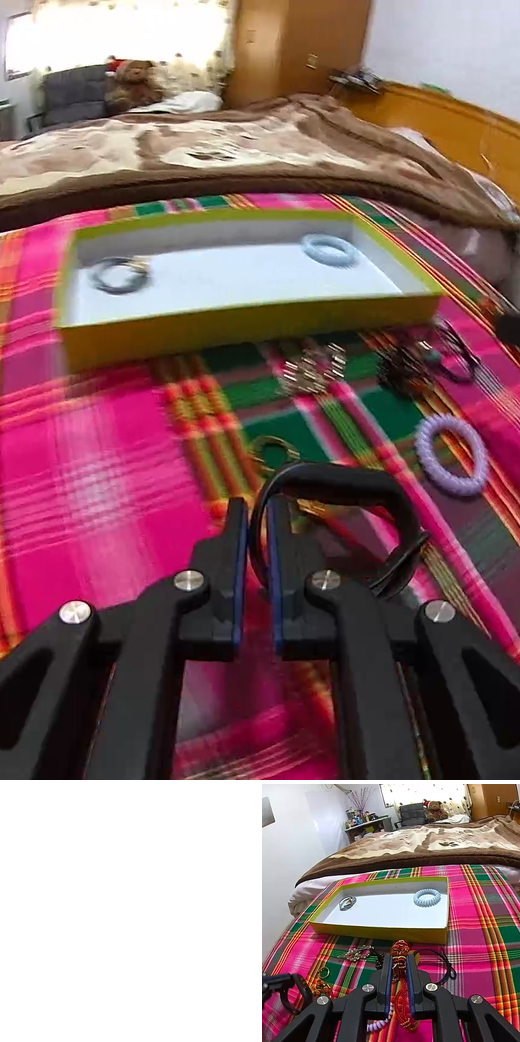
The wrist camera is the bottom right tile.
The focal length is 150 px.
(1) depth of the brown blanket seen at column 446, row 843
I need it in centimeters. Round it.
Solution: About 83 cm
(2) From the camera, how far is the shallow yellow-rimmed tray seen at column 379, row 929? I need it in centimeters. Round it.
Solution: About 22 cm
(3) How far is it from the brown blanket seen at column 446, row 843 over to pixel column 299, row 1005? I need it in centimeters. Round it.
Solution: About 103 cm
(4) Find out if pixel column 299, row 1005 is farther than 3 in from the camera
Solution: Yes
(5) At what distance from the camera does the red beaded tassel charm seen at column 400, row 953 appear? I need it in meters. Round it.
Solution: About 0.13 m
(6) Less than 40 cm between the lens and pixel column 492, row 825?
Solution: No
